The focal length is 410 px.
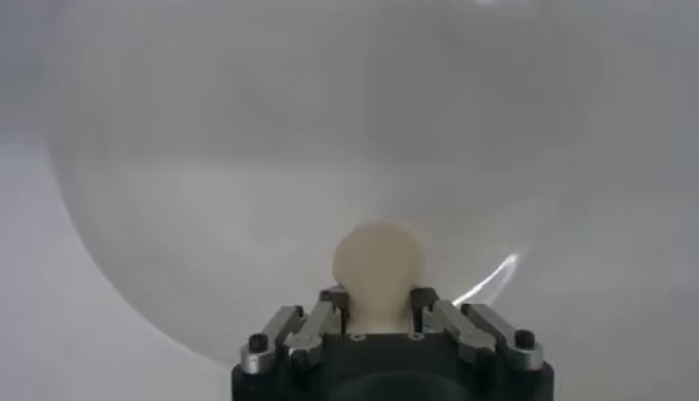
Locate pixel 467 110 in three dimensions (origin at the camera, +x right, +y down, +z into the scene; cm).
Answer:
(7.9, -6.1, 27.0)

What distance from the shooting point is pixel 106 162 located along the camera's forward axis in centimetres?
25.0

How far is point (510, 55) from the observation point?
0.880 feet

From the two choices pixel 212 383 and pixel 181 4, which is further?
pixel 212 383

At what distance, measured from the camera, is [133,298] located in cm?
26.3

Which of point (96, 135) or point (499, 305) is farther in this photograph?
point (499, 305)

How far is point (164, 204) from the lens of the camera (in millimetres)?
259

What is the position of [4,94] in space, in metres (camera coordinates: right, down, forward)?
(-0.204, -0.063, 0.242)

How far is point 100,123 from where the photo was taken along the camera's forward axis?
24.5 cm

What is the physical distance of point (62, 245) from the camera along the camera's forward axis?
256mm

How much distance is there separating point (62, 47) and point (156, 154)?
0.079m

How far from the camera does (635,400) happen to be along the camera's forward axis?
33.1cm

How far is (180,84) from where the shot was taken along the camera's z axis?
250mm

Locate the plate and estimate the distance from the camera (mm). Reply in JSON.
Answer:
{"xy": [209, 155], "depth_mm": 258}

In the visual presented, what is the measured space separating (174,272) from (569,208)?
28.0 cm

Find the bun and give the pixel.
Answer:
[379,267]

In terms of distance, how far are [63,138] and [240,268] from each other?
0.131 meters
